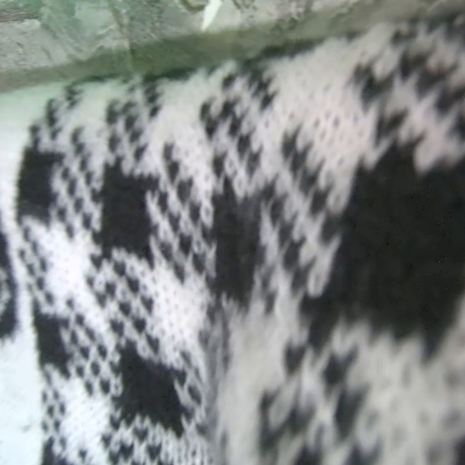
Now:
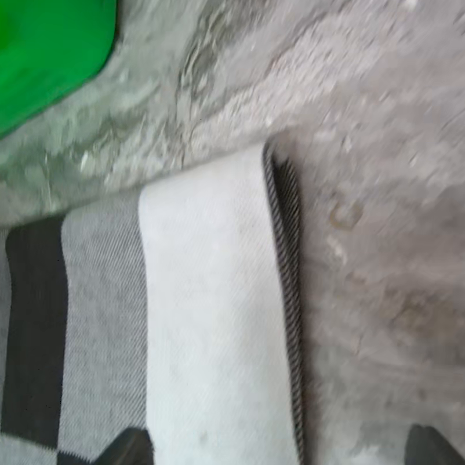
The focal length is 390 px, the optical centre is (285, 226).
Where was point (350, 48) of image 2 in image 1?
out of view
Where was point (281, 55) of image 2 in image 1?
out of view
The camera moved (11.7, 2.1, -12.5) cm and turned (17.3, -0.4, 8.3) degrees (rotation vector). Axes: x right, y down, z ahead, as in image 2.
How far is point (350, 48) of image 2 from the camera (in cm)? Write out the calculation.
Match in image 1: out of view, so can't triangulate
Estimated depth ~ 17.3 cm
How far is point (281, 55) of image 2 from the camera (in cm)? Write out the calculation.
Match in image 1: out of view, so can't triangulate
Estimated depth ~ 19.7 cm
